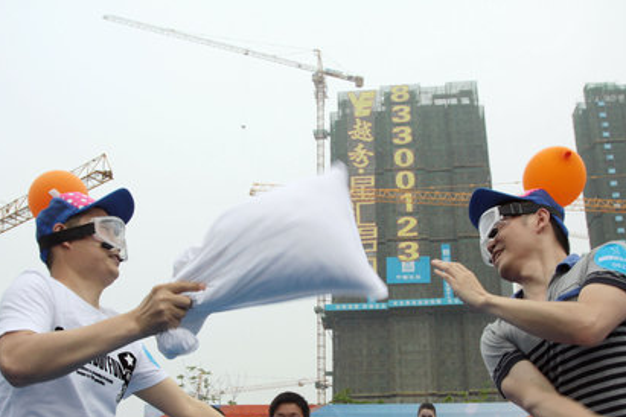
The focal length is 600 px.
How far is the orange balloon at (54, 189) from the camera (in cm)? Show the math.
Edges: (27, 206), (83, 182)
Actual size ≈ 26.1 cm
Size in the image = √((83 - 27)² + (206 - 182)²) = 61 px
Depth = focal length · actual size / size in the image = 600 · 26.1 / 61 = 256.7 cm
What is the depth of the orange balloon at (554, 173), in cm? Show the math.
Edges: (527, 161), (585, 187)
Actual size ≈ 26.7 cm
Size in the image = √((585 - 527)² + (187 - 161)²) = 64 px
Depth = focal length · actual size / size in the image = 600 · 26.7 / 64 = 250.3 cm
